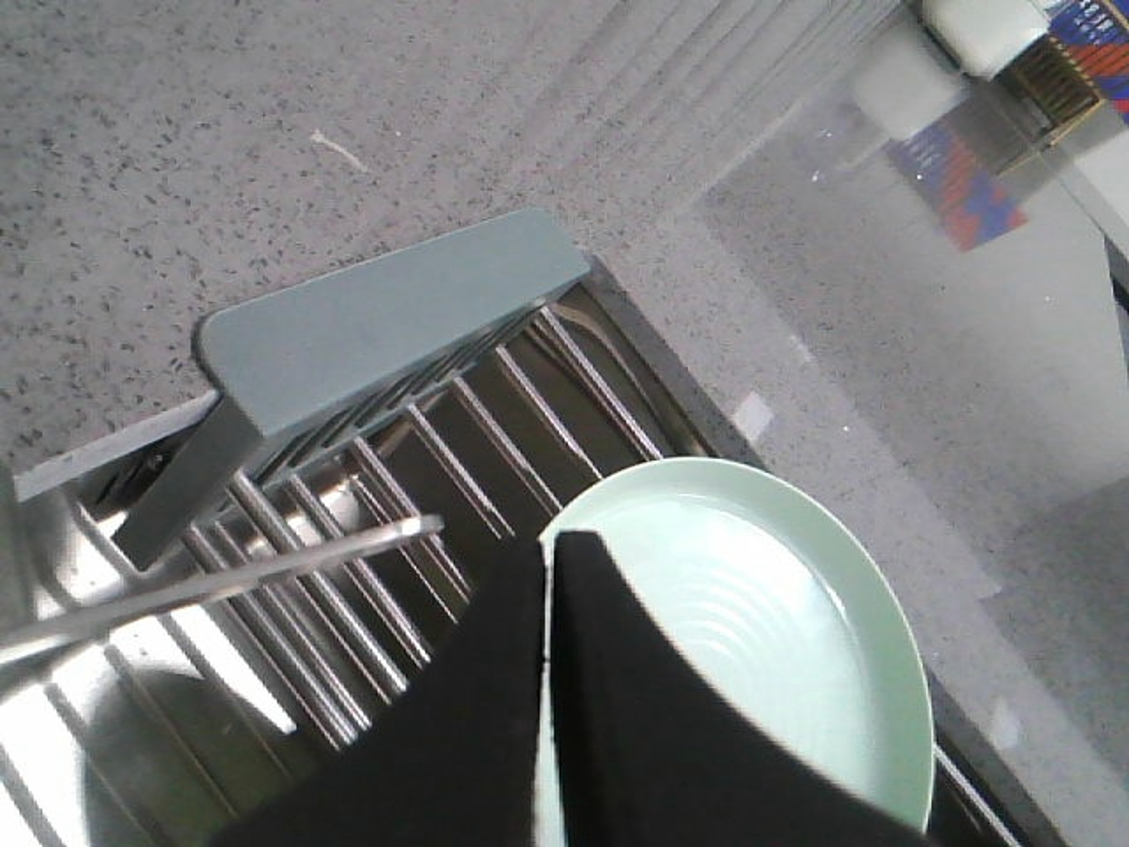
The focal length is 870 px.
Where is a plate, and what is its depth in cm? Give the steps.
Pixel: (743, 569)
Opposite edges: (608, 478), (932, 725)
Size in pixels = sqrt((932 - 608)^2 + (725 - 478)^2) = 407 px
Physical size ≈ 16.2 cm
Depth = focal length * physical size / size in pixels = 870 * 16.2 / 407 = 34.6 cm
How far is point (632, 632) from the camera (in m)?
0.09
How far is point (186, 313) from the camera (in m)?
0.23
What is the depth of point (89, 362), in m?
0.20
